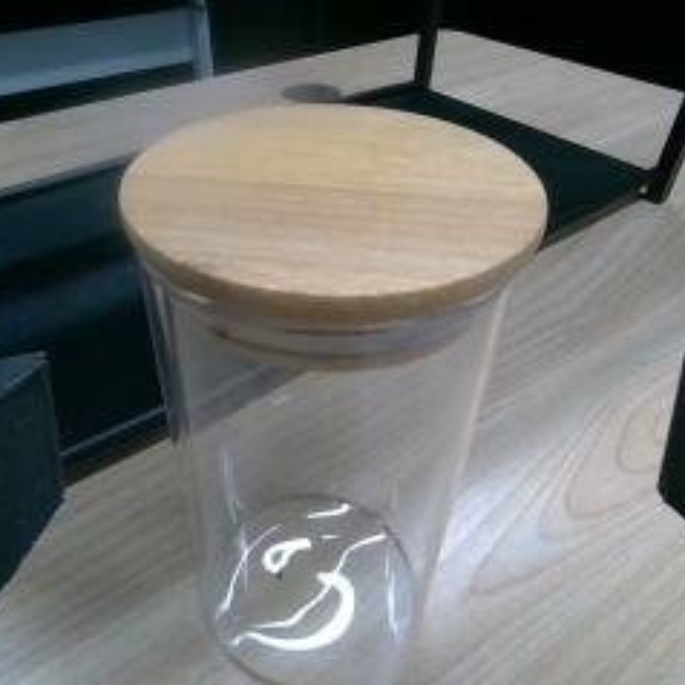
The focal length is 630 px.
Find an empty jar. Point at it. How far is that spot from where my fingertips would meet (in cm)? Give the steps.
Where the fingertips would meet: pixel (349, 381), depth ≈ 11.4 cm
Empty jar: pixel (335, 470), depth ≈ 10.2 cm
Ahead = object depth − fingertip depth = 10.2 − 11.4 = -1.2 cm
Right of the fingertips ≈ -0.3 cm
Down from the fingertips ≈ 1.4 cm
Total distance = √(ahead² + right² + down²) = √((-1.2)² + (-0.3)² + 1.4²) = 1.9 cm
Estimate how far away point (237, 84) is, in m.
0.556
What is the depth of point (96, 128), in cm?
46.2
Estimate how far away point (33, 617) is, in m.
0.174
